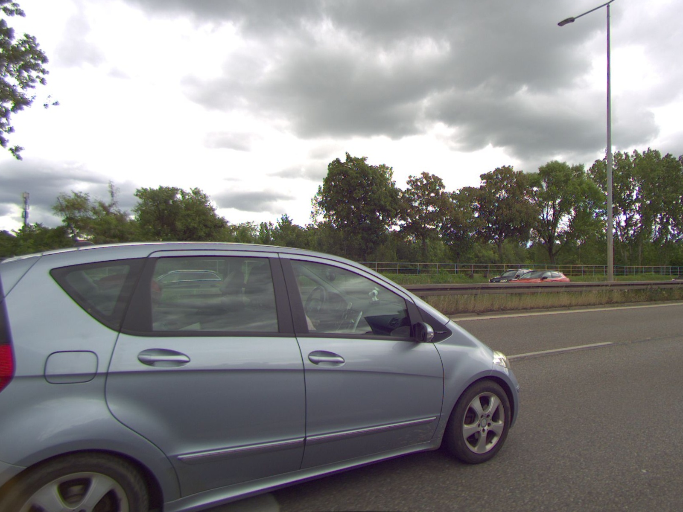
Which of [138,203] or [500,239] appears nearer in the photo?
[138,203]

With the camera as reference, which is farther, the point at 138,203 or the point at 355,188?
the point at 355,188

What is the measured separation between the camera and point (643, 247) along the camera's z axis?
221 ft

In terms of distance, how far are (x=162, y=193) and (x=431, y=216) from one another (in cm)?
2793

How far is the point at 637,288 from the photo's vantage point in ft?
52.4

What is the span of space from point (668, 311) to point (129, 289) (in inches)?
581

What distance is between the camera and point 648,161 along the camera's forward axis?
53.5m

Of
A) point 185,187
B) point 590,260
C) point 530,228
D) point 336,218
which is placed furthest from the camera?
point 590,260

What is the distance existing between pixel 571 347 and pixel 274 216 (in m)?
34.1

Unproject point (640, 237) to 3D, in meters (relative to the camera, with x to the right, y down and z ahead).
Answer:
(42.22, -2.59, 57.12)

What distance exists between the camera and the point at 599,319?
10.0m

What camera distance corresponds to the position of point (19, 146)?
95.5ft

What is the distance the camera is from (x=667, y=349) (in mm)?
6918

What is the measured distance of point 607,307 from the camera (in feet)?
41.7

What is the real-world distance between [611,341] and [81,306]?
8132 millimetres

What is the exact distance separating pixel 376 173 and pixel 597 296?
979 inches

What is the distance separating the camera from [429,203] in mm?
41455

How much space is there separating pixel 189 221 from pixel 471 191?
100 ft

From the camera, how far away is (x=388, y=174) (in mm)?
45501

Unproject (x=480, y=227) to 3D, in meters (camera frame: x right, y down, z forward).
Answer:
(15.09, -2.94, 44.70)

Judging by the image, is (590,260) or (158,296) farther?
(590,260)

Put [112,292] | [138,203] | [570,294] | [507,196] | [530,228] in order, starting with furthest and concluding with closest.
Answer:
[530,228] → [507,196] → [138,203] → [570,294] → [112,292]

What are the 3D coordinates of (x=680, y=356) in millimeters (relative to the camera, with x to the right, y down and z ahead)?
(5380, 1541, 6386)
